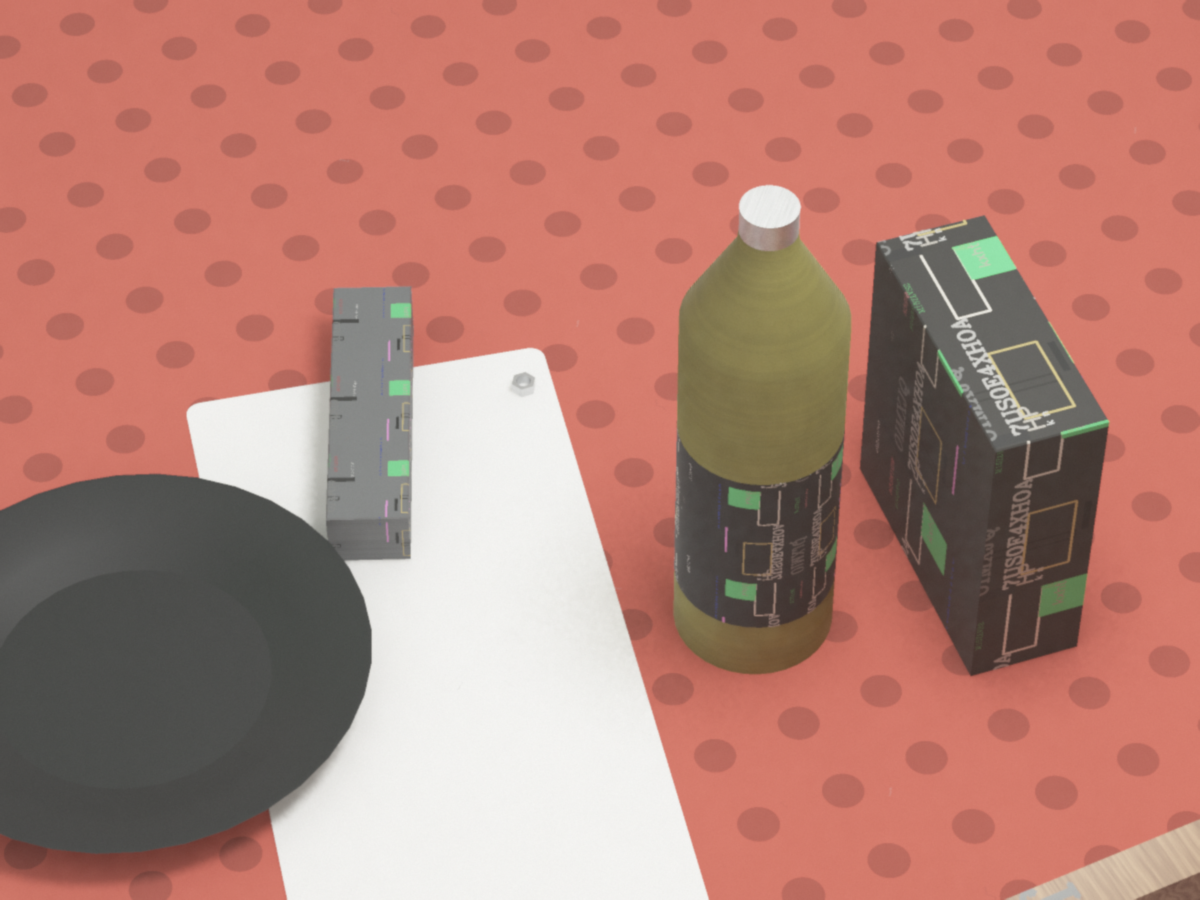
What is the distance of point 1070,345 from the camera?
218.1 centimetres

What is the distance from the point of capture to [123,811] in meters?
1.940

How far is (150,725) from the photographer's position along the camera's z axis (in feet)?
6.516

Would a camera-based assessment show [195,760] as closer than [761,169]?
Yes

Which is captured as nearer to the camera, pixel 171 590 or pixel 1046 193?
pixel 171 590

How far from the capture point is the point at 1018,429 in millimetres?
1887

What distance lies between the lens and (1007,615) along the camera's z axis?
198.3cm

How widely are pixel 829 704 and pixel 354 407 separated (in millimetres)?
325

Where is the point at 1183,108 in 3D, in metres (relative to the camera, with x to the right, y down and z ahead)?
(0.367, -0.215, 2.320)

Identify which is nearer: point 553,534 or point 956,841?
point 956,841

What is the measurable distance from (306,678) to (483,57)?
0.523 metres

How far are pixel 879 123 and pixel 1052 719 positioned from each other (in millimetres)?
479

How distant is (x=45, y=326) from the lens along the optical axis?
2195 millimetres

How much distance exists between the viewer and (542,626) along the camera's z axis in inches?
80.19

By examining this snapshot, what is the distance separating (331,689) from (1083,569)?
16.08 inches

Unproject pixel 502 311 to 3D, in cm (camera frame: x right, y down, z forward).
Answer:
(-5.8, -8.3, 220.2)

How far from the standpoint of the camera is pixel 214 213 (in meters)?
2.260
